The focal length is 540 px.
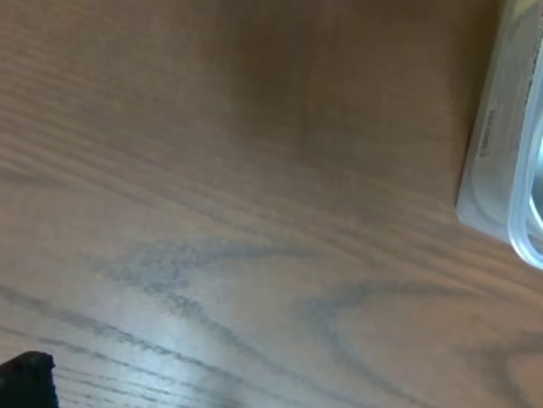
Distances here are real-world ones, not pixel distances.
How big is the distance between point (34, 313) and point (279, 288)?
13.5 cm

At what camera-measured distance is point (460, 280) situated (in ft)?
1.029

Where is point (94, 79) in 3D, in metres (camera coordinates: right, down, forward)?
(-0.096, -0.068, 0.301)

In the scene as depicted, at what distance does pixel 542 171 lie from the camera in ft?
0.993

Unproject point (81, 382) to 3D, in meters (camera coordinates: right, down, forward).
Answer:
(-0.105, 0.099, 0.310)

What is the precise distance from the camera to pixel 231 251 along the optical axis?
0.309 metres

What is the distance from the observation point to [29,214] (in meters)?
0.304

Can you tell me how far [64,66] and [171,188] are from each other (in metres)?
0.087

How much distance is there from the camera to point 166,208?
0.306 m

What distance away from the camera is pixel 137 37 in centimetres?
30.1

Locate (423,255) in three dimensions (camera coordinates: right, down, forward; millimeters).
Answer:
(89, 30, 312)

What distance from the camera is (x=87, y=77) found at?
0.988 ft

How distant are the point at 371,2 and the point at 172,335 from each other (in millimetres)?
219

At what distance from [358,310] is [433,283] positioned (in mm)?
47

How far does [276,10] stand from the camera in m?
0.302

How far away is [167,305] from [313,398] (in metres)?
0.099

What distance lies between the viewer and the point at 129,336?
309mm

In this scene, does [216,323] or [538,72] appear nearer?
[538,72]
